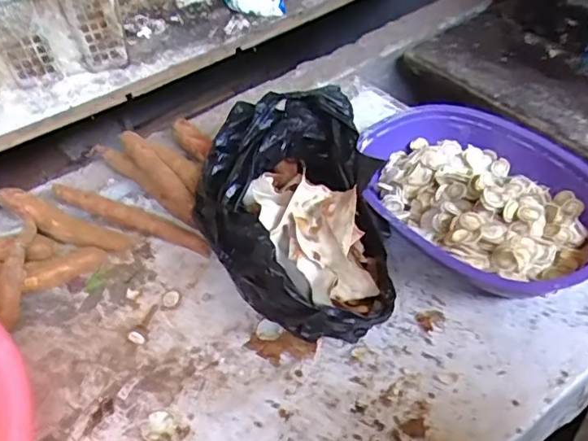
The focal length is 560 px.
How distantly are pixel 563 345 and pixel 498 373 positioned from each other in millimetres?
72

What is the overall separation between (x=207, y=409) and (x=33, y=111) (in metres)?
0.577

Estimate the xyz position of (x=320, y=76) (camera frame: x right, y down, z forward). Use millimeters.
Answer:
(42, -234, 902)

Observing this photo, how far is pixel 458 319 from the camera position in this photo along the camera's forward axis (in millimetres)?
581

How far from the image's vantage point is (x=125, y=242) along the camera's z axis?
27.69 inches

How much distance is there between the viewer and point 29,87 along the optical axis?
0.906 m

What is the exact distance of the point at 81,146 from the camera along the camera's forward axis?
161.3 centimetres

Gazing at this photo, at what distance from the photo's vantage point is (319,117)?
2.212ft

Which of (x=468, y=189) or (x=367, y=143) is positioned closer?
(x=468, y=189)

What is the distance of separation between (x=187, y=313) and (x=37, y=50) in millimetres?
530

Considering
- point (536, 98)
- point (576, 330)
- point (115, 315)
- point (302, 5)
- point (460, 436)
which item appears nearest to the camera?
point (460, 436)

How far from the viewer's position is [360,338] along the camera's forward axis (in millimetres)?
574

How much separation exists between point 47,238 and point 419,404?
48.6 cm

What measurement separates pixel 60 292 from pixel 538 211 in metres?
0.551

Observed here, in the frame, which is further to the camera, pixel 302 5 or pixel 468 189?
pixel 302 5

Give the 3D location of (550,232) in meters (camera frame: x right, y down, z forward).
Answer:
(0.261, 0.012, 0.576)

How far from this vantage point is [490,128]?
0.689 metres

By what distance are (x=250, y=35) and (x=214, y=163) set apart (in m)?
0.376

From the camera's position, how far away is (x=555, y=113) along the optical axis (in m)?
0.762

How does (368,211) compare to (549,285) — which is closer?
(549,285)

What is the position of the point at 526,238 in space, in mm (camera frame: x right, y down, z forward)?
(232, 18, 561)

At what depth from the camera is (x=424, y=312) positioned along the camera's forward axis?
0.591 metres

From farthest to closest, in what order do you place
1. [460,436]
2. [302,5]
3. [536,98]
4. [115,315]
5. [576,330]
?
[302,5], [536,98], [115,315], [576,330], [460,436]
